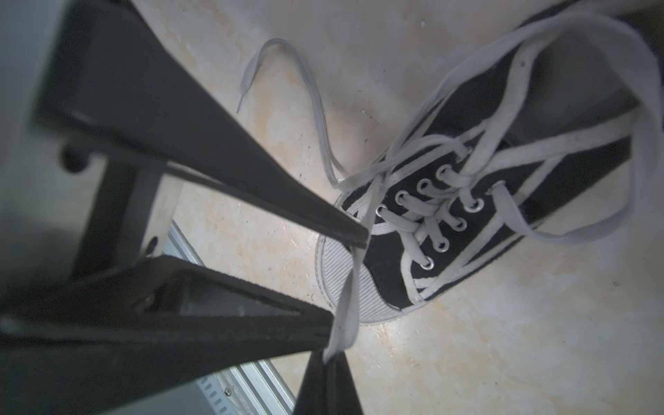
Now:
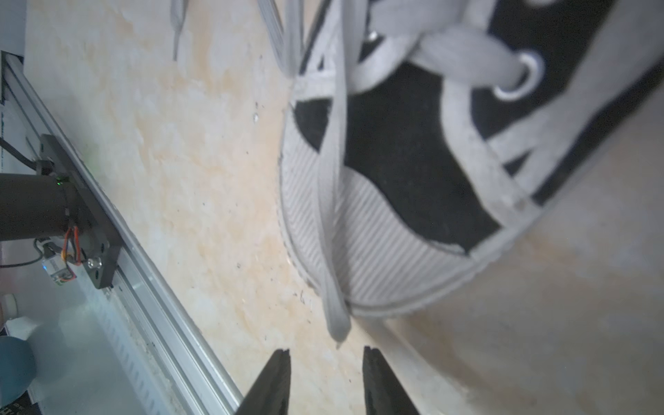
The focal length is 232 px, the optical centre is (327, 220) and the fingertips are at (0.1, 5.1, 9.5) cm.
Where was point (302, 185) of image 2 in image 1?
[336, 262]
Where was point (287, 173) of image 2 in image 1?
[327, 250]
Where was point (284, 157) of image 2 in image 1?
[326, 241]
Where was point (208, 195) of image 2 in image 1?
[252, 218]
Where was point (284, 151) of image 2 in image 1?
[327, 239]
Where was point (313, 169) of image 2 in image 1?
[346, 259]
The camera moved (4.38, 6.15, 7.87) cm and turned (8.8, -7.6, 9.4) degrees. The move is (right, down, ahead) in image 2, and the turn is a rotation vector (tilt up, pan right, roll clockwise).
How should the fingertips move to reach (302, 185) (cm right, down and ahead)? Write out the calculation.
In image 1: (336, 262)
Lens distortion: small
Without the rotation = (336, 262) rotated by (-8.8, 7.6, -9.4) degrees = (378, 296)
Parallax in y = 296 - 185 = 111 px
Pixels from centre = 296 - 220 = 76 px
Depth = (focal length × move down - pixels from centre × move ahead) / parallax = (232 × 6.15 - 76 × 7.87) / 111 = (1426.8 - 598.12) / 111 = 828.68 / 111 = 7.5 cm
Right of the camera = (x - centre x) × depth / focal length = (302 - 327) × 7.5 / 232 = -0.8 cm
Down from the camera = (y - centre y) × depth / focal length = (185 - 220) × 7.5 / 232 = -1.1 cm
Offset = (right, down, depth) - fingertips = (-0.8, -1.1, 7.5) - (0.1, 5.1, 9.5) = (-0.9, -6.2, -2.0) cm
Between the fingers? no
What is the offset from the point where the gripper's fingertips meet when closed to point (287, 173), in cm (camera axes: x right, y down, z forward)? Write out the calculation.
In image 1: (327, 250)
Lens distortion: small
Without the rotation = (327, 250) rotated by (-8.8, 7.6, -9.4) degrees = (367, 285)
Parallax in y = 285 - 173 = 112 px
Pixels from centre = 285 - 220 = 65 px
Depth = (focal length × move down - pixels from centre × move ahead) / parallax = (232 × 6.15 - 65 × 7.87) / 112 = (1426.8 - 511.55) / 112 = 915.25 / 112 = 8.2 cm
Right of the camera ≈ -1.4 cm
Down from the camera ≈ -1.5 cm
Offset = (right, down, depth) - fingertips = (-1.4, -1.5, 8.2) - (0.1, 5.1, 9.5) = (-1.5, -6.6, -1.3) cm
Between the fingers? no
